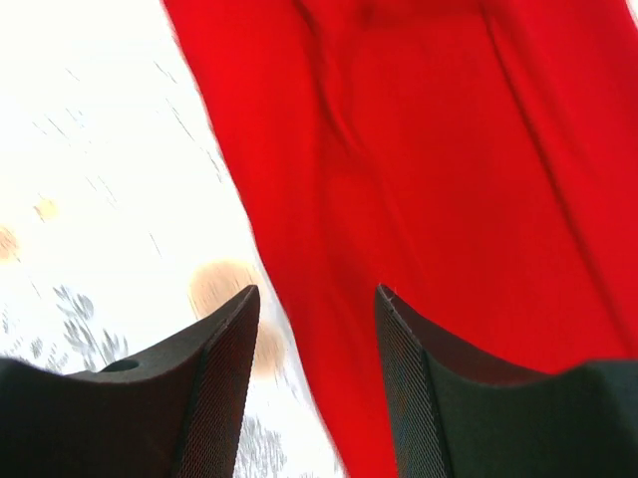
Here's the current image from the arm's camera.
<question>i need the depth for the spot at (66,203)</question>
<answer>Roughly 0.237m.</answer>
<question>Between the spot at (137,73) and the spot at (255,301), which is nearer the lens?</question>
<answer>The spot at (255,301) sits closer.</answer>
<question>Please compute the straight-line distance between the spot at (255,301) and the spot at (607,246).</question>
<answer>Straight line: 0.216m.</answer>
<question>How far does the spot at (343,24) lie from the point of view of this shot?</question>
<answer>0.229m from the camera.</answer>
